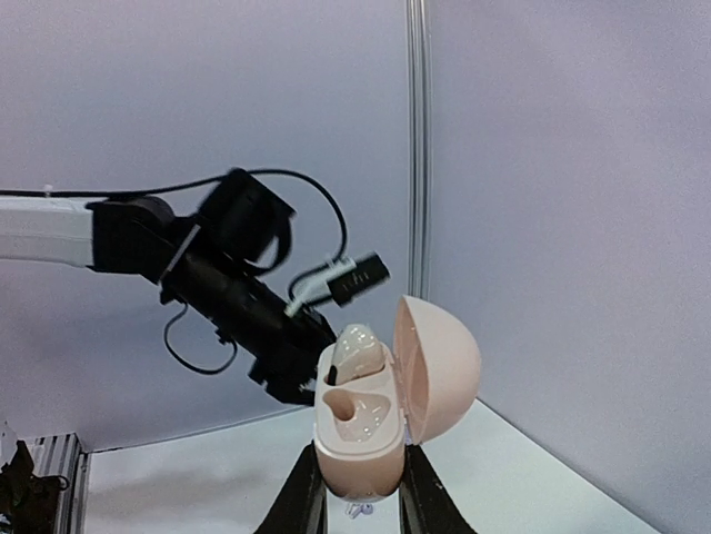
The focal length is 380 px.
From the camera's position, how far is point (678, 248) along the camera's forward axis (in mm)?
315

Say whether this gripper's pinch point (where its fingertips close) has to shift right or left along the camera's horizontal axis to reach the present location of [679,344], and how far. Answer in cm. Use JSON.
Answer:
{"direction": "right", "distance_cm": 37.1}

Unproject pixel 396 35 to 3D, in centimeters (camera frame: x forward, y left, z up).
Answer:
(61.8, -7.3, 43.1)

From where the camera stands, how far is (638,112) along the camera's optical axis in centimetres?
32.8

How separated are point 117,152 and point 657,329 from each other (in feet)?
2.512

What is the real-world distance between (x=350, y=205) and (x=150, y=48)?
0.434m

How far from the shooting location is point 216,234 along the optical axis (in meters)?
0.286

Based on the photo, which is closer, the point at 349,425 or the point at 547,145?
the point at 349,425

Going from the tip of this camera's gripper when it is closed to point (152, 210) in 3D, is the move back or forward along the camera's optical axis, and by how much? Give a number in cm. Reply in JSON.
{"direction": "forward", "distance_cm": 17.3}

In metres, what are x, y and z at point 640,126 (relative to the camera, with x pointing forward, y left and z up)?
(0.330, -0.325, 0.160)

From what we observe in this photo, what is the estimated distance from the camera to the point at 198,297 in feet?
0.948

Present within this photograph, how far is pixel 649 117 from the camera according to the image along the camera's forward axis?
0.316m

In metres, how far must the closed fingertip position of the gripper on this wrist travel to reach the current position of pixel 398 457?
0.026

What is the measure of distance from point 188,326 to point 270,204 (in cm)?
39.9

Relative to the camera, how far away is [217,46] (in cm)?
49.3

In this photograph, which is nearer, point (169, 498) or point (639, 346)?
point (639, 346)

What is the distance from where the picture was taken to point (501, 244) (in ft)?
1.869

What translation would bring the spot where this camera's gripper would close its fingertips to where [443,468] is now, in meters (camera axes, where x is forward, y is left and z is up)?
(0.411, -0.129, -0.252)

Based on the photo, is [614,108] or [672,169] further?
[614,108]

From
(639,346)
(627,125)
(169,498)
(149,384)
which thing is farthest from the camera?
(149,384)

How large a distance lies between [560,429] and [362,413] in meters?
0.563

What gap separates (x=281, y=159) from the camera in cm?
59.5

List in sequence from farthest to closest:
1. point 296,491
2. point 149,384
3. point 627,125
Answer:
point 149,384 > point 627,125 > point 296,491

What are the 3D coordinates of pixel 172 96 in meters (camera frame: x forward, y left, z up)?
(0.487, 0.278, 0.256)

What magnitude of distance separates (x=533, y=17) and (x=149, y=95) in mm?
571

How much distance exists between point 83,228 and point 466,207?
0.564 meters

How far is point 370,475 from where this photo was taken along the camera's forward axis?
0.069 m
